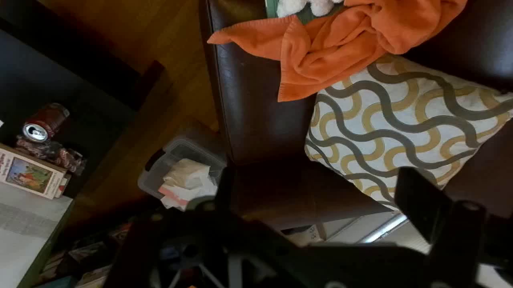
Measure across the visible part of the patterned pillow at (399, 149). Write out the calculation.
Actual size ≈ 36.6 cm
Opposite edges: (382, 203), (427, 68)
Apparent size = √((427 - 382)² + (203 - 68)²) = 142 px
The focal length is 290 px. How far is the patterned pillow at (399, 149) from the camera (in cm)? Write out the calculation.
Depth = focal length × actual size / apparent size = 290 × 36.6 / 142 = 74.7 cm
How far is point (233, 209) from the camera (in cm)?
89.7
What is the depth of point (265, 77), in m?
0.826
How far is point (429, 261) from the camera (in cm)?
7.7
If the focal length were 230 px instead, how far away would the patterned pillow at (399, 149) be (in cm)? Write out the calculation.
Depth = focal length × actual size / apparent size = 230 × 36.6 / 142 = 59.3 cm
